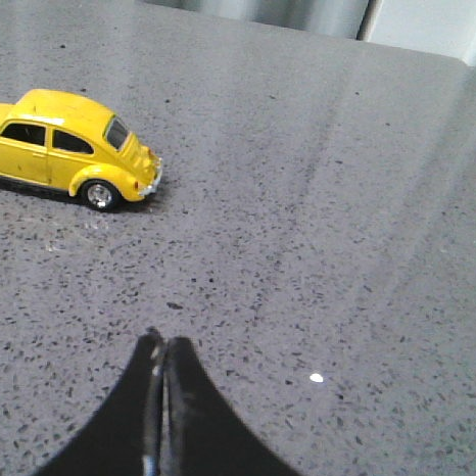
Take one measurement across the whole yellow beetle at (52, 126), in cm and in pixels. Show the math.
True span ~ 4.7 cm
Opposite edges: (40, 186), (60, 91)
Span in the image = sqrt((60 - 40)**2 + (186 - 91)**2) = 97 px
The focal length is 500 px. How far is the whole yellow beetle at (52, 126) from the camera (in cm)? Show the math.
Depth = focal length * true span / span in the image = 500 * 4.7 / 97 = 24.2 cm
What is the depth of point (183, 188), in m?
0.266
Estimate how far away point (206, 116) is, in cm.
34.8
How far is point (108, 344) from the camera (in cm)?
17.5
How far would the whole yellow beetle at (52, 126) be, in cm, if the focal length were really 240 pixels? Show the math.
Depth = focal length * true span / span in the image = 240 * 4.7 / 97 = 11.6 cm
